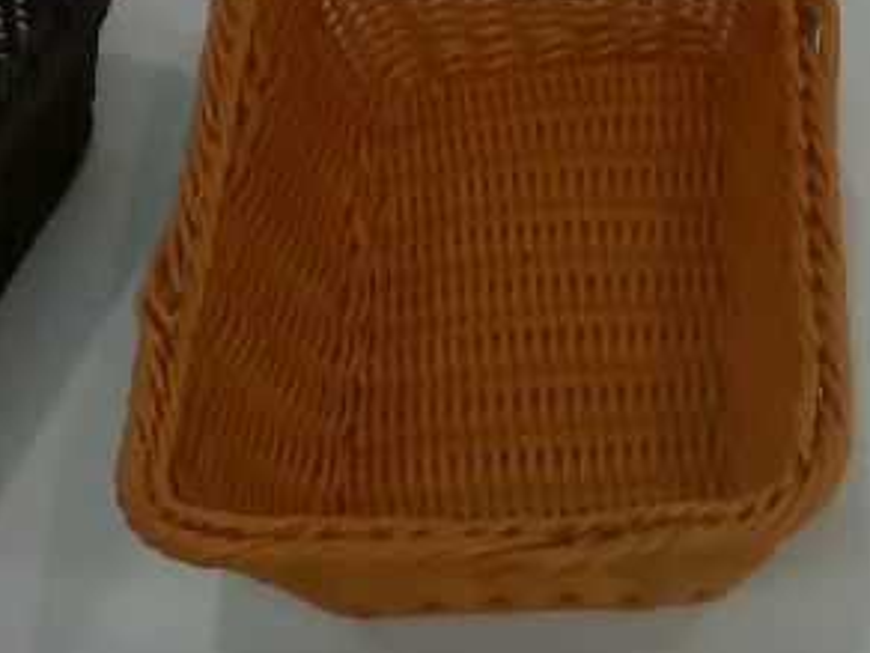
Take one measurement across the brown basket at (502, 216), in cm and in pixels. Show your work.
Actual span ≈ 18.7 cm
Edges: (176, 212), (837, 196)
Span in the image = √((837 - 176)² + (212 - 196)²) = 661 px
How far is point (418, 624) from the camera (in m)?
0.537
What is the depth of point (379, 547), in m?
0.459
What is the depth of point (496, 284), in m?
0.592
